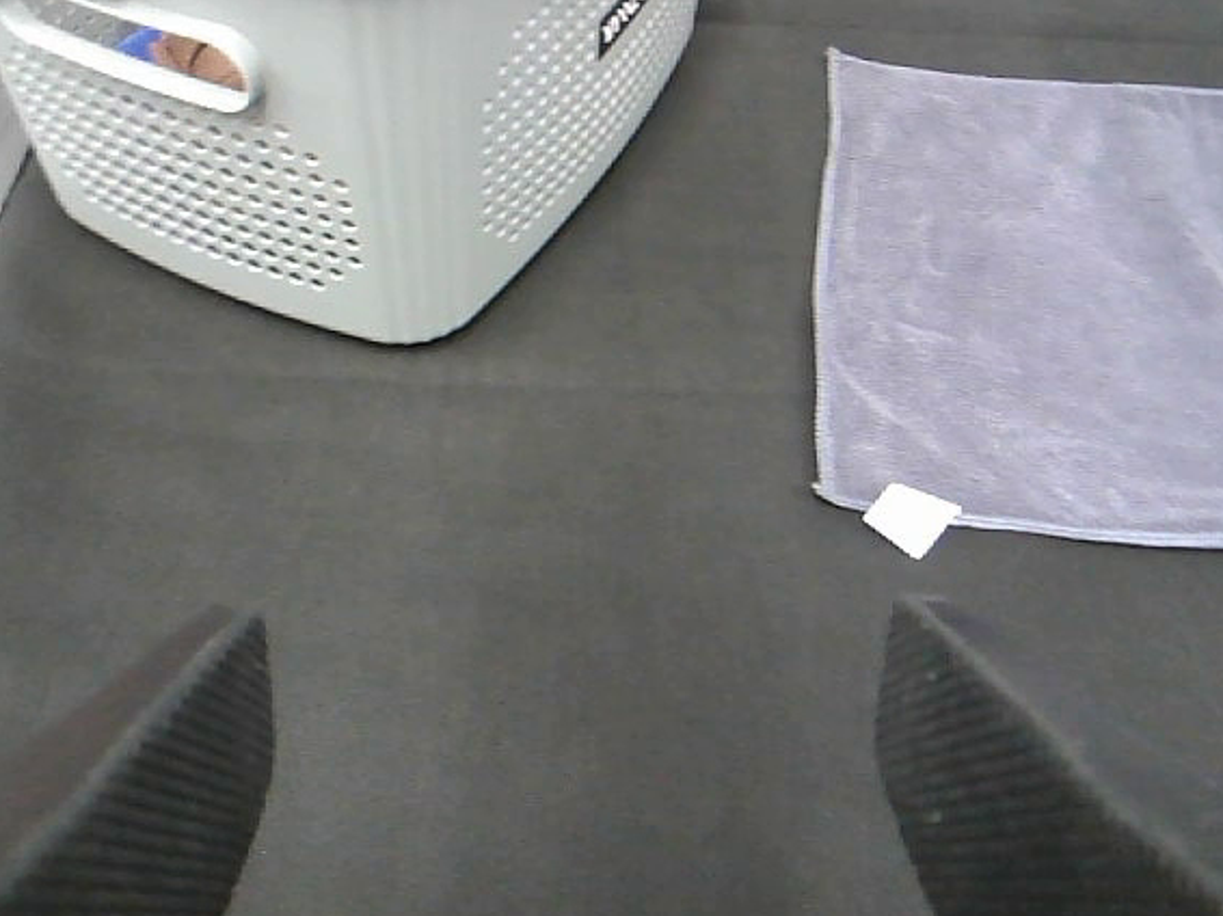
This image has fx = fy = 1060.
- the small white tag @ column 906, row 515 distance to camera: 439 mm
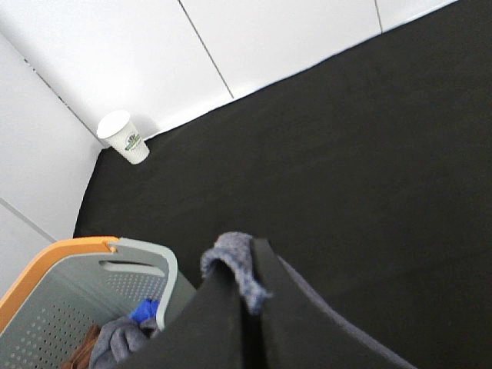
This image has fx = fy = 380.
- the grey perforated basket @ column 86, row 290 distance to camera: 576 mm
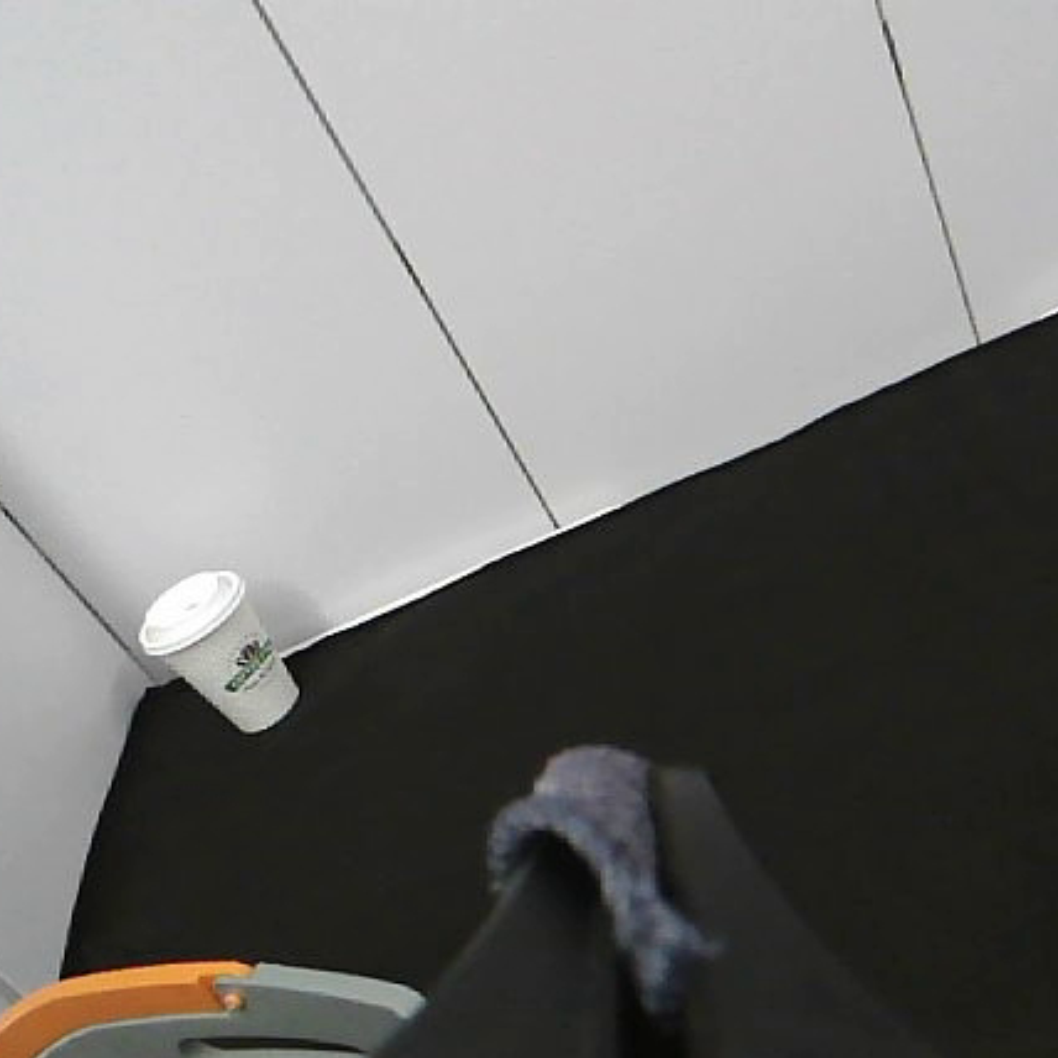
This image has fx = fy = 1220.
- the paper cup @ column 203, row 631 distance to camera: 966 mm
